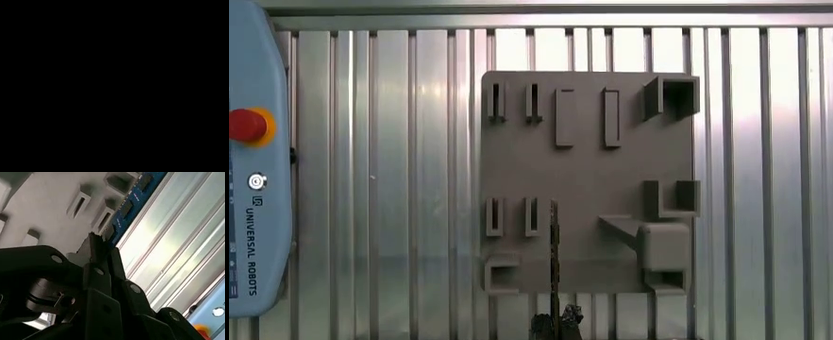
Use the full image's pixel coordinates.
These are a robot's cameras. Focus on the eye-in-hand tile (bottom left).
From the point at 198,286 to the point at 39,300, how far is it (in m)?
0.363

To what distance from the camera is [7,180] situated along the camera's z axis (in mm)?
203

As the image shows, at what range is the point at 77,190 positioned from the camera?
0.345 metres

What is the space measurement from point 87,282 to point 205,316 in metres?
0.349

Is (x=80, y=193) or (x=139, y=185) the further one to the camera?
(x=80, y=193)

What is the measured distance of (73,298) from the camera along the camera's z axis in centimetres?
11.3

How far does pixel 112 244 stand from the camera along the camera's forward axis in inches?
6.14

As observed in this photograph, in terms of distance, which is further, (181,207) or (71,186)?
(181,207)

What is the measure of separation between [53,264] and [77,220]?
25.7 cm

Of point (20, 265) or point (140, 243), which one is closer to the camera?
point (20, 265)

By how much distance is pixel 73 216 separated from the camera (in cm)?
35.4

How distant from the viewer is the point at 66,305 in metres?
0.113

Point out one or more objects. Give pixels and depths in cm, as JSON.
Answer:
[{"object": "stick", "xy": [145, 181], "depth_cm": 15.7}]

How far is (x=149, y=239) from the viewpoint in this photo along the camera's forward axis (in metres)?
0.391

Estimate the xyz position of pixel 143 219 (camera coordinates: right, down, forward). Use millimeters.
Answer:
(40, -47, 377)

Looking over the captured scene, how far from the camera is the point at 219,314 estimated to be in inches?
16.53

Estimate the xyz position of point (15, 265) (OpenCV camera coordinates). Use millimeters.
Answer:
(-34, 3, 96)

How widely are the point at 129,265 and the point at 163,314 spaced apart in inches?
11.01
